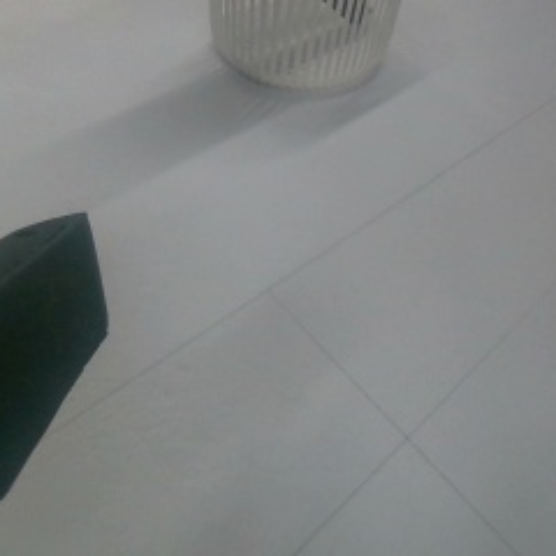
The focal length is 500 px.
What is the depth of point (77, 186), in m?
0.256
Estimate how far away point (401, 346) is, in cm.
23.8
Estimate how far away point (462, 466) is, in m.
0.211
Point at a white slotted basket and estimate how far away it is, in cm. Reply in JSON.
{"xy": [302, 42], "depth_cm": 29.1}
